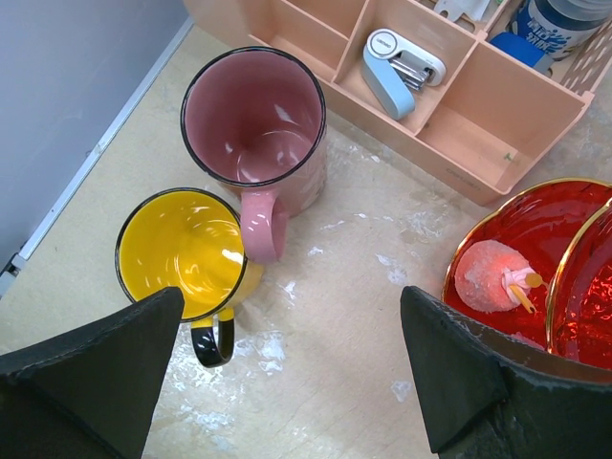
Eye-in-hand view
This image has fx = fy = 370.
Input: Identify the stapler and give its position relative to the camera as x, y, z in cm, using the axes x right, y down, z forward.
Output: (6.9, -13.1, 29.2)
